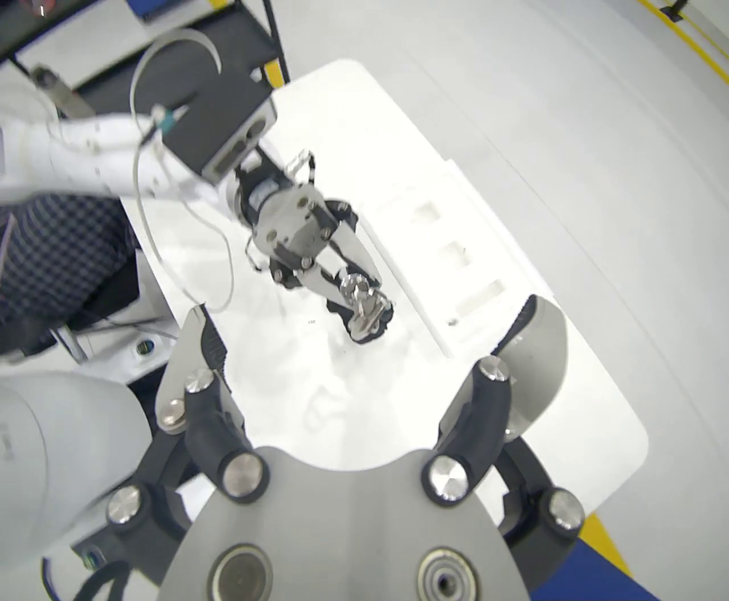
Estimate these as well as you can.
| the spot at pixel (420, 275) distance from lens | 47.1 cm |
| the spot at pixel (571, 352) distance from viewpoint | 46.5 cm |
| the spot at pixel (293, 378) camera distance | 46.6 cm |
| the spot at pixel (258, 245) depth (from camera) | 23.9 cm |
